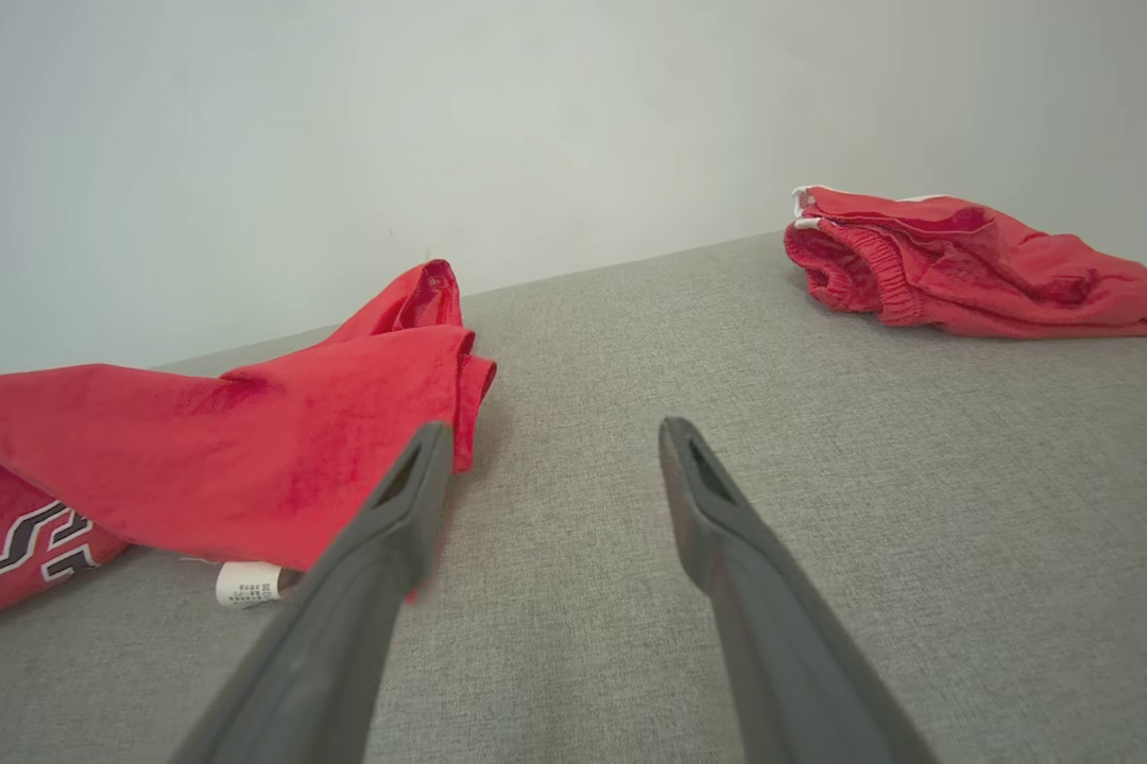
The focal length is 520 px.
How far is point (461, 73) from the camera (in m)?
0.532
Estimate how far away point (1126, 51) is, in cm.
52.6
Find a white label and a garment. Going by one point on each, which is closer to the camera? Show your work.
White label: at (245, 585), depth ≈ 20.1 cm
Garment: at (920, 261), depth ≈ 26.6 cm
Depths: 20.1 < 26.6
Closer to the camera: white label
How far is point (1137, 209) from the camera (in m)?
0.625
